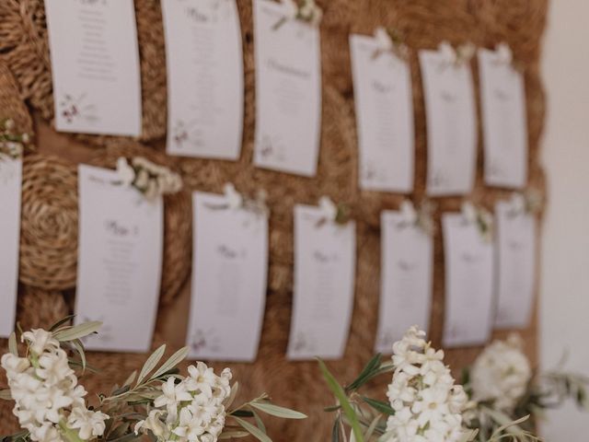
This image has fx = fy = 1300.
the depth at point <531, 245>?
around 1449 mm

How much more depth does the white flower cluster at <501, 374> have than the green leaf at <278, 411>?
around 347 mm

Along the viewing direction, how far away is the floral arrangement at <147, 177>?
around 1050 mm

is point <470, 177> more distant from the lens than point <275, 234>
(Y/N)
Y

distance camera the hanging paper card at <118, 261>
around 1038 mm

